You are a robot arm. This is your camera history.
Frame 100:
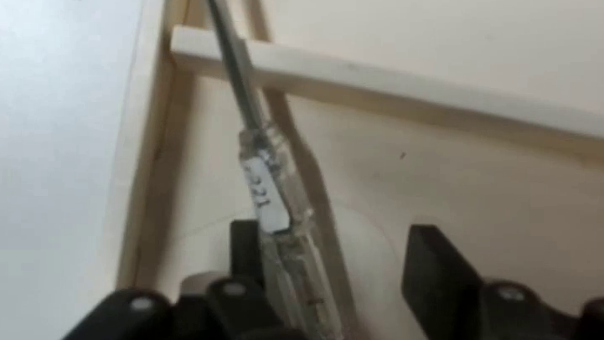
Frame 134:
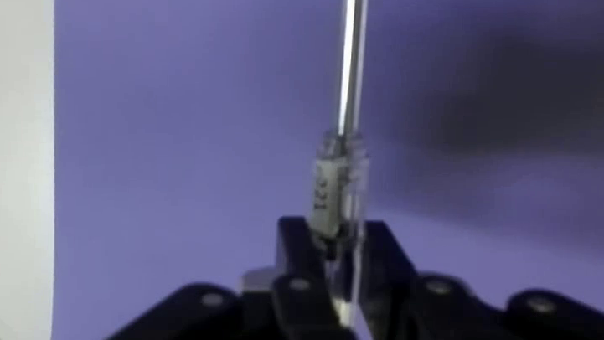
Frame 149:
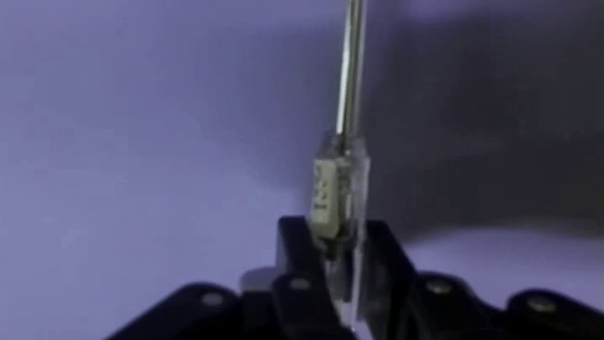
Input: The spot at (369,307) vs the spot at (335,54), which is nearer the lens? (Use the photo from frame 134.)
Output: The spot at (369,307) sits closer.
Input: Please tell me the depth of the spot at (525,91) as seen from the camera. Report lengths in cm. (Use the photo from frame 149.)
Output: Looks like 17.1 centimetres.
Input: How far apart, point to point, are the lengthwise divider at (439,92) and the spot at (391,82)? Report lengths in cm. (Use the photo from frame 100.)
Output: Close to 1.3 centimetres.
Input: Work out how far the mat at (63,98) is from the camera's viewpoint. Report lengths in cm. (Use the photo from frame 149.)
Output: Depth: 19.2 centimetres.
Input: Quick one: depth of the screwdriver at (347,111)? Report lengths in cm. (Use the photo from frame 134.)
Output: Around 17.4 centimetres.
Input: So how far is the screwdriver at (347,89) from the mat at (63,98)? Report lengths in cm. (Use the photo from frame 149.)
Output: I get 9.1 centimetres.
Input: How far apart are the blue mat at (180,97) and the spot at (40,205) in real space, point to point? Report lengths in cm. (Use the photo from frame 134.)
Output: Around 9.2 centimetres, point to point.
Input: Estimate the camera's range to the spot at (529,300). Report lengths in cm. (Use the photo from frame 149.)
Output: I'd say 12.7 centimetres.
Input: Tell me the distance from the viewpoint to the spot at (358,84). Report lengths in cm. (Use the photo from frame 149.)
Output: The spot at (358,84) sits about 17.6 centimetres away.
